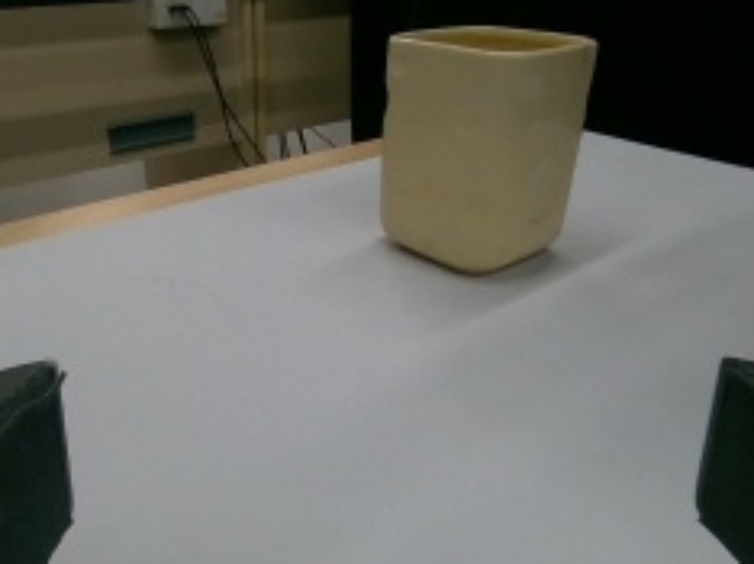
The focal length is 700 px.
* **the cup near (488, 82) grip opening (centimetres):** 9.7
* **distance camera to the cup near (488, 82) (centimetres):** 31.0
